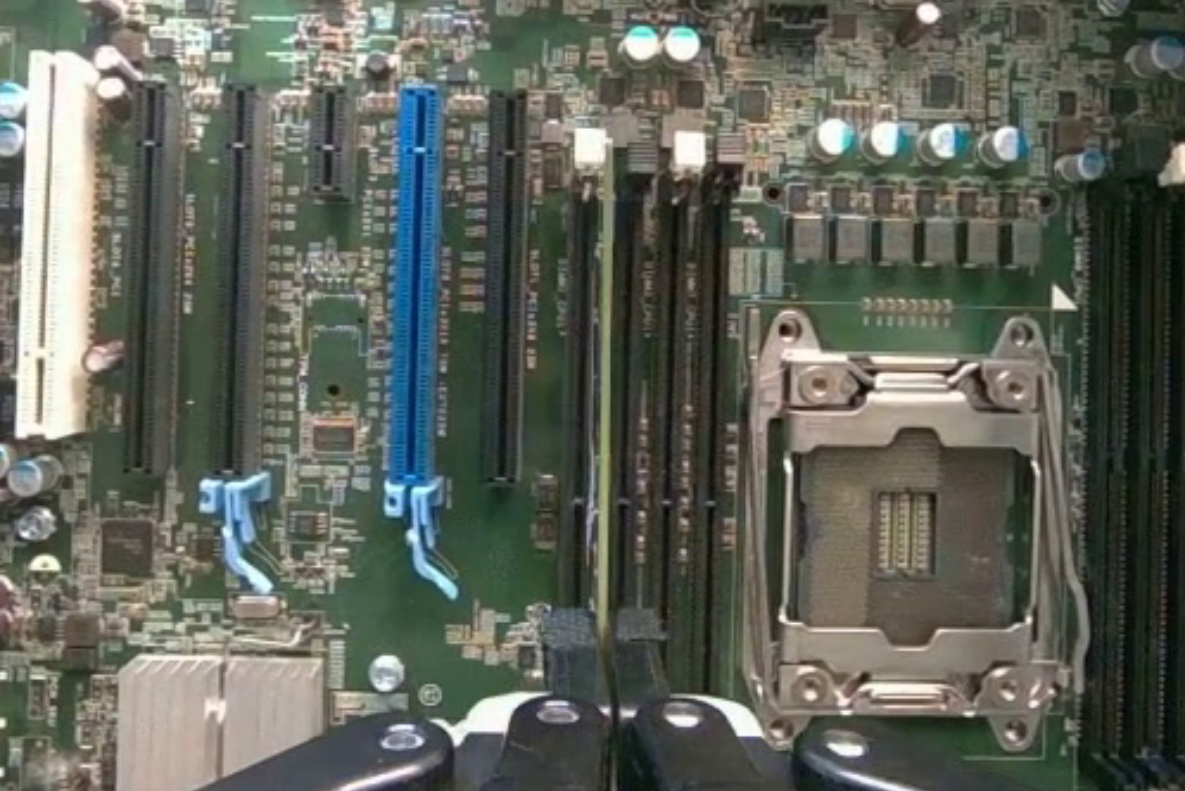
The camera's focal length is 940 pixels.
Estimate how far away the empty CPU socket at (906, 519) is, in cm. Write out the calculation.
Real span ≈ 8.4 cm
Edges: (900, 355), (915, 713)
Span in the image = √((915 - 900)² + (713 - 355)²) = 358 px
Depth = focal length · real span / span in the image = 940 · 8.4 / 358 = 22.1 cm
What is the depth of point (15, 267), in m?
0.219
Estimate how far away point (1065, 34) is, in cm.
22.6
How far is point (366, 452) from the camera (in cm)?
22.0
